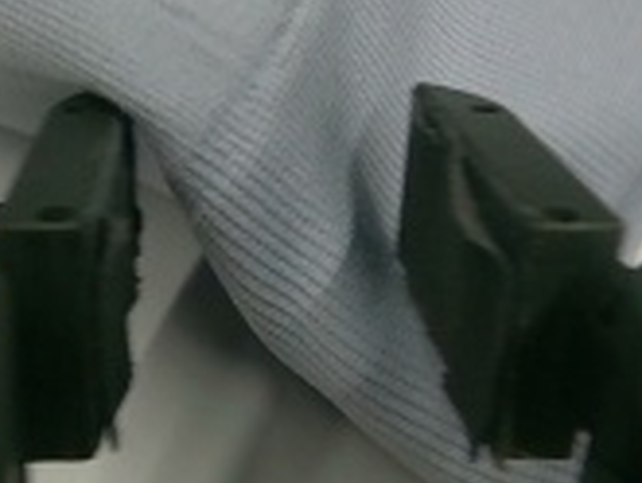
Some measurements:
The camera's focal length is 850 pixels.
From where the picture was taken, point (5,130) is about 12.4 centimetres away.
In this image, the depth of point (25,251) is roughly 7.3 centimetres.
The depth of point (363,375) is 9.9 centimetres.
The camera depth at point (367,126) is 10.9 centimetres.
The 3D distance between point (367,297) and point (367,126) comes to 2.2 centimetres.
Taking point (1,278) as the reference, point (367,297) is farther away by 3.0 centimetres.
The z-distance from the camera to point (71,426) is 7.6 centimetres.
